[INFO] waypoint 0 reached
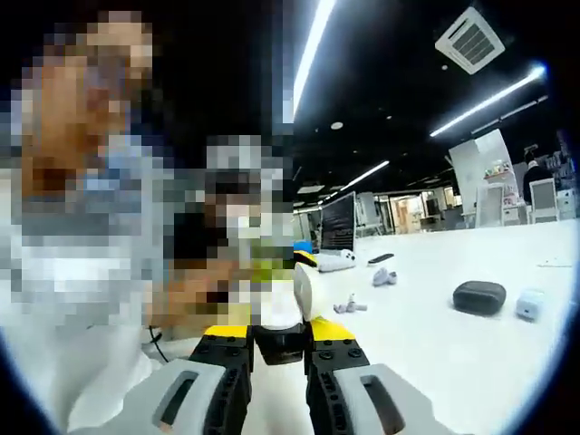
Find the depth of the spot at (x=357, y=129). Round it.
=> 2.9 meters
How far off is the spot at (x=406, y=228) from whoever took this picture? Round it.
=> 4.7 meters
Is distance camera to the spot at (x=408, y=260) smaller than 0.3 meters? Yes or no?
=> no
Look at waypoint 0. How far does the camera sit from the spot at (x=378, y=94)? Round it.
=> 2.0 meters
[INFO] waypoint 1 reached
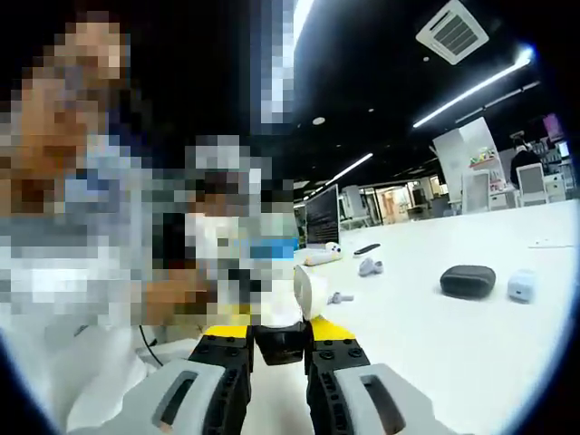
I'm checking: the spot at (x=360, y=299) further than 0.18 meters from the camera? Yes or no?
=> yes
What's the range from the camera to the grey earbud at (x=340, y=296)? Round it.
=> 0.3 meters
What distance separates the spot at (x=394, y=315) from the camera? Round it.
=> 0.2 meters
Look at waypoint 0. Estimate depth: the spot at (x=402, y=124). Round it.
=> 2.6 meters
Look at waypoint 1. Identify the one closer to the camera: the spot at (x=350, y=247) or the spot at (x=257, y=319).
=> the spot at (x=257, y=319)
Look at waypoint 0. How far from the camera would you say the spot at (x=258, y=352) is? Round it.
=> 0.2 meters
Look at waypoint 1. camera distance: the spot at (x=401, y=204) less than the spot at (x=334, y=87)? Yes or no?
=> no
